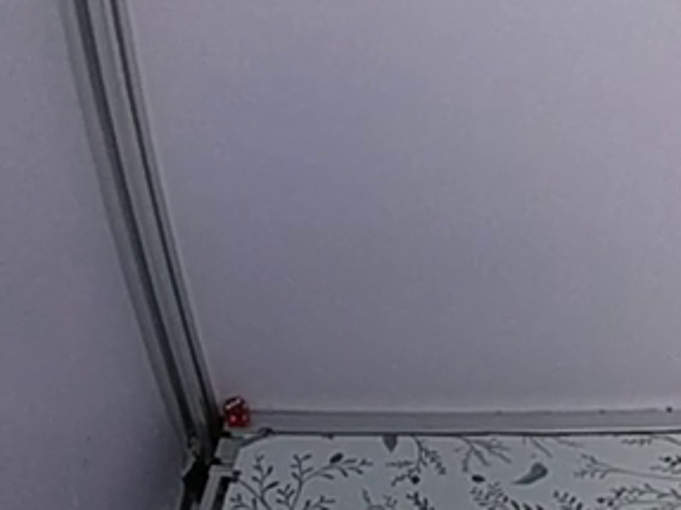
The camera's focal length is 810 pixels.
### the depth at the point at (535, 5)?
45.1 cm

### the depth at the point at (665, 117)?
47.0 cm

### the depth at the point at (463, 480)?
54.1 cm

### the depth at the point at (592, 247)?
52.5 cm

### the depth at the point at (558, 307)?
55.3 cm

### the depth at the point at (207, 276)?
58.4 cm

